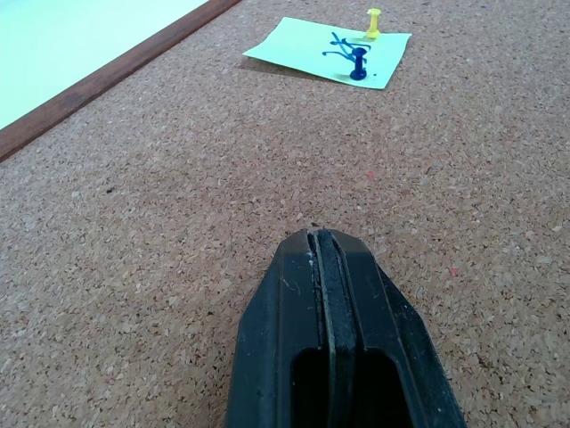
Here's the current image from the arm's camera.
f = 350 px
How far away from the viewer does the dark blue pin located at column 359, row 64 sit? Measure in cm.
16.8
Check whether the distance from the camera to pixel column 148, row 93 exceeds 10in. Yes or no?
No.
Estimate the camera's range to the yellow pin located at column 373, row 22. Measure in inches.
7.4
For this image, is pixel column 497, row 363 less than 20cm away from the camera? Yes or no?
Yes.
